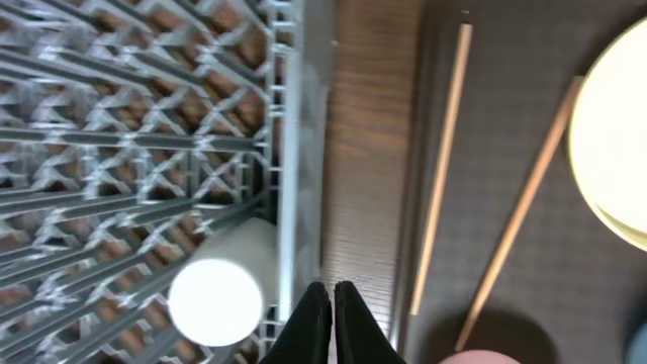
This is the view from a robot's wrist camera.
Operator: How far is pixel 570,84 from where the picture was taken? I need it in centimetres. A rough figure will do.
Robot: about 25 cm
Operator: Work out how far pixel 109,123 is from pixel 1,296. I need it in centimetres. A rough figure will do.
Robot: about 20 cm
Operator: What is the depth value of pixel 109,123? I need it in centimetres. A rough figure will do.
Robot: about 29 cm
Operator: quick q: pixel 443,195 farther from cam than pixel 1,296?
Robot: no
